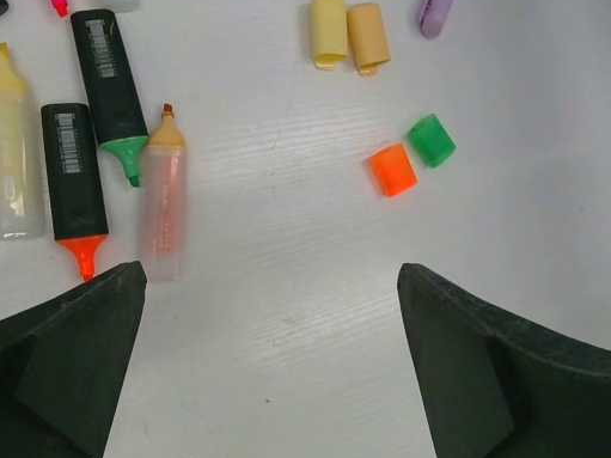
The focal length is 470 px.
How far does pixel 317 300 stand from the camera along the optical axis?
12.37 inches

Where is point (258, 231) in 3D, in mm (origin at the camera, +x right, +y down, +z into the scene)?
(-30, 1, 298)

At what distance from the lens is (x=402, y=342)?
13.41 inches

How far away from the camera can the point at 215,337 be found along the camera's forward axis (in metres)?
0.288

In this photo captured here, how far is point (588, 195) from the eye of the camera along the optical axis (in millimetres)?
411

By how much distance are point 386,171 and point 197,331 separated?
0.532 feet

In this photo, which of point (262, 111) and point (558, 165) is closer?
point (262, 111)

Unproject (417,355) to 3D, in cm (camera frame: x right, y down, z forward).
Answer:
(3.2, 3.6, 13.3)

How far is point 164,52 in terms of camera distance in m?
0.272

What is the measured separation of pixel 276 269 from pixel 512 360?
0.759 feet

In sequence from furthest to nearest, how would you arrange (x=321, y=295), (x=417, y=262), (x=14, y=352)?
(x=417, y=262) → (x=321, y=295) → (x=14, y=352)

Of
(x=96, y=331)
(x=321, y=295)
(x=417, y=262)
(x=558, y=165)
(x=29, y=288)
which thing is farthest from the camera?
(x=558, y=165)

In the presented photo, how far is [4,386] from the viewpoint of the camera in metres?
0.077

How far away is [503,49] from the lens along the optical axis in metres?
0.371

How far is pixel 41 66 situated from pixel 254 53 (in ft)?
0.404

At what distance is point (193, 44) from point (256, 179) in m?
0.090

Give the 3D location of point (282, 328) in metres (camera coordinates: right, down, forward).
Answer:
(-0.015, 0.064, 0.305)

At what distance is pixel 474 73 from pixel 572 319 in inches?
8.86

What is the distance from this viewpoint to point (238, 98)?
29.0cm

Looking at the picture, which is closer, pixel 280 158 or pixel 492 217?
pixel 280 158

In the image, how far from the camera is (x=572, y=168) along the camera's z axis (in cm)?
40.2

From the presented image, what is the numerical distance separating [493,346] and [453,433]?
0.032 m

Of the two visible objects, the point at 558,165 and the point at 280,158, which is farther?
the point at 558,165
